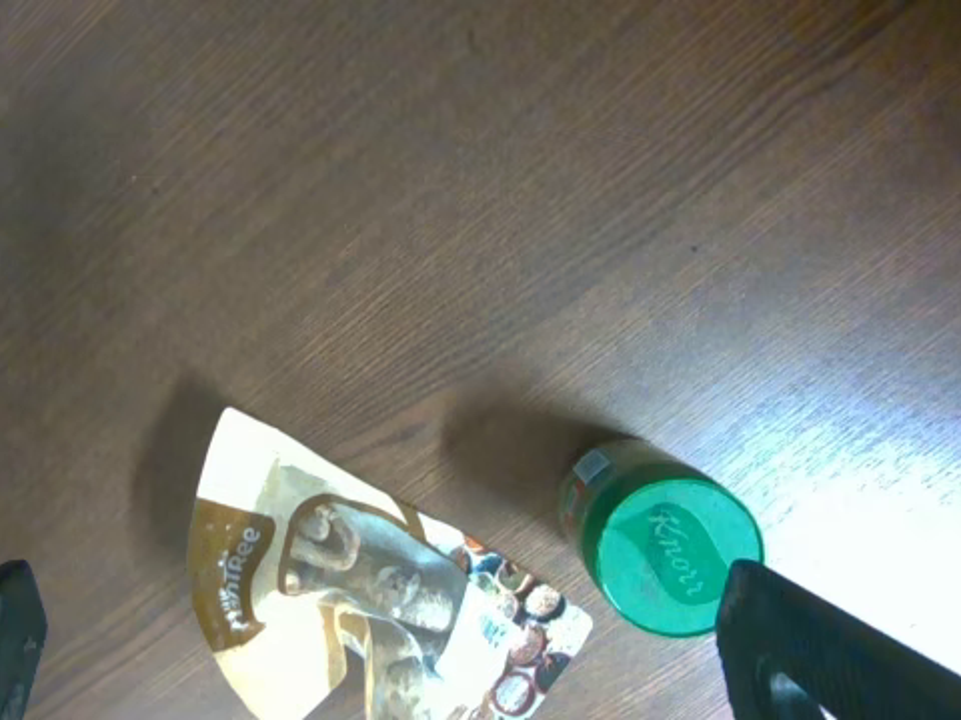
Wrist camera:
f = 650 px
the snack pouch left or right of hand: Left
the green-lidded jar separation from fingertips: 196 millimetres
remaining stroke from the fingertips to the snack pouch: 170 millimetres
